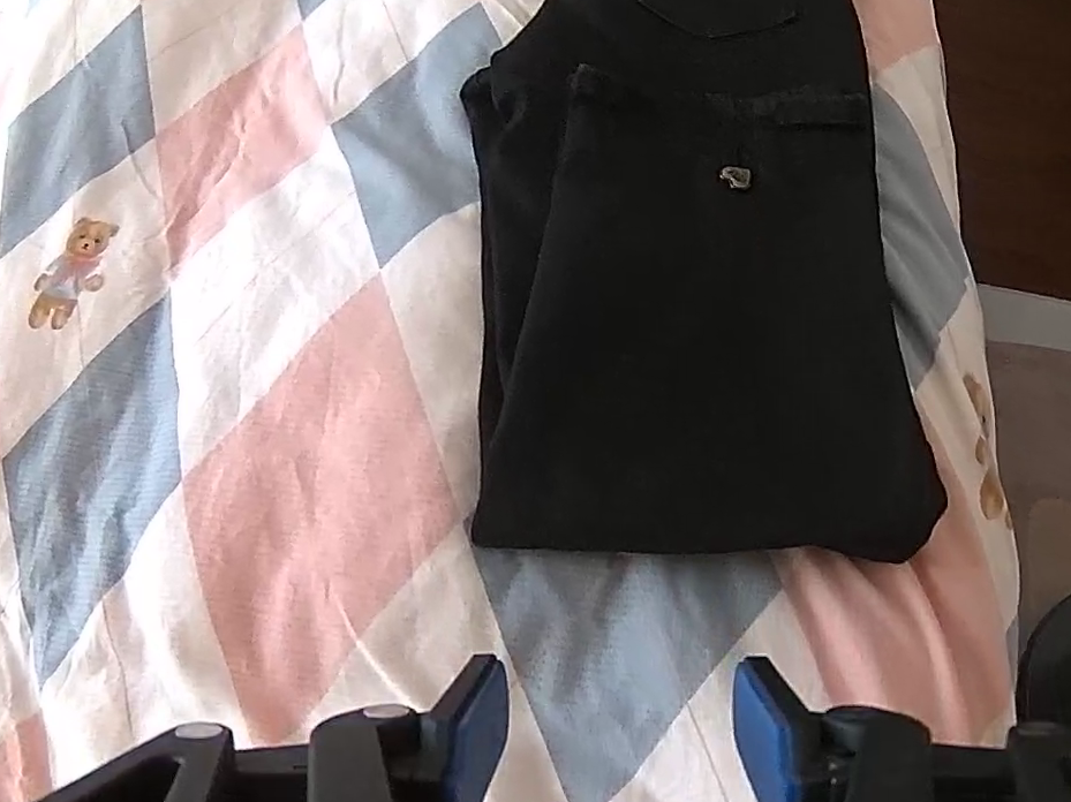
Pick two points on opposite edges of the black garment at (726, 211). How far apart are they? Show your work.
Actual span: about 18.6 cm
Opposite edges: (482, 218), (878, 208)
Span in the image = sqrt((878 - 482)^2 + (218 - 208)^2) = 396 px
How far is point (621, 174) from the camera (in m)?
0.394
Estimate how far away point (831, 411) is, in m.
0.340
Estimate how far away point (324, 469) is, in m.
0.336
